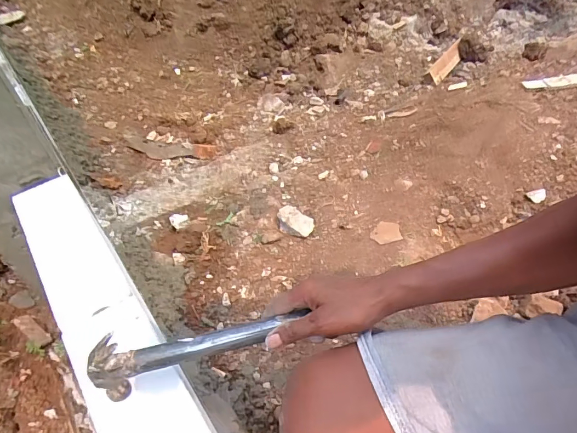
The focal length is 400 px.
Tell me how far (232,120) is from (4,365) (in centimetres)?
91.2

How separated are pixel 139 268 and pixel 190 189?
300mm

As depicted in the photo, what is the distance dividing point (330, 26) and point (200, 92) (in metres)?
0.550

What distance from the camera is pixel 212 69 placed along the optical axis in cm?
149.6

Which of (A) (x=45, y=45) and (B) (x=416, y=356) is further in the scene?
(A) (x=45, y=45)

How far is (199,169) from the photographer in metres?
1.173

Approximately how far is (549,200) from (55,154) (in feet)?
3.267

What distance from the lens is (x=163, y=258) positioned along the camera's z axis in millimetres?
930

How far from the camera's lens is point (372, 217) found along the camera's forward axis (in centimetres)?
92.0

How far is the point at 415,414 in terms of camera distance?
0.341 m

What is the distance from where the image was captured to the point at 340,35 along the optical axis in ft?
4.846

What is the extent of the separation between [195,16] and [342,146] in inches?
33.88

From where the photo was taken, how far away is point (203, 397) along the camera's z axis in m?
0.633

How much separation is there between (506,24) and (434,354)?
5.951ft

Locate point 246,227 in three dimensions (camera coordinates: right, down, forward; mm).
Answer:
(-101, 27, 977)

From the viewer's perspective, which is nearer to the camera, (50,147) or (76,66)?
(50,147)

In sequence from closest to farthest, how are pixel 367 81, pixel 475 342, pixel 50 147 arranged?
pixel 475 342, pixel 50 147, pixel 367 81

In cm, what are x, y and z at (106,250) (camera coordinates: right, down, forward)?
(-27.3, 5.1, 60.5)

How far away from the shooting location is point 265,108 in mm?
1380

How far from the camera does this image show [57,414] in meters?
0.671

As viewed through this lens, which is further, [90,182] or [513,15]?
[513,15]

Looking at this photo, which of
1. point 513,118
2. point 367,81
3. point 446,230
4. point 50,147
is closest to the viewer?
point 50,147

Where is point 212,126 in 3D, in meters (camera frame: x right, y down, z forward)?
(-0.246, -0.291, 1.316)
